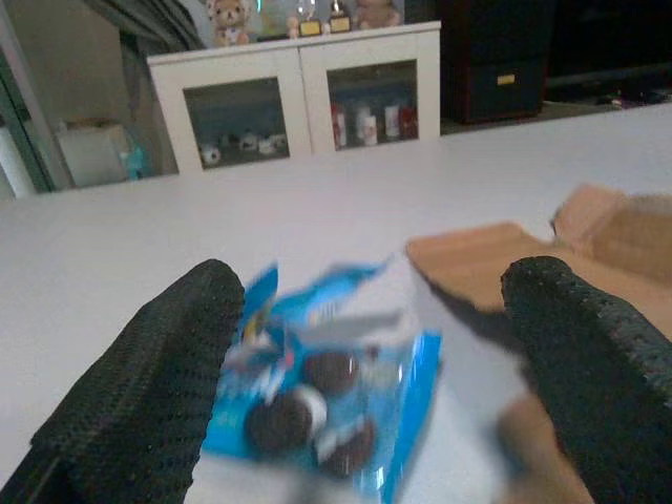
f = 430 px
Q1. depth of the blue cookie wrapper @ (326,384)
Roughly is fine.
A1. Around 194 mm.

Q2. I'd like to know which is nearer the camera: pixel (546,395) or pixel (155,441).
A2. Pixel (155,441), it seems.

Q3. distance from pixel (546,395) to the blue cookie wrapper @ (326,384)? Roughly is fine.
A3. Straight line: 124 mm.

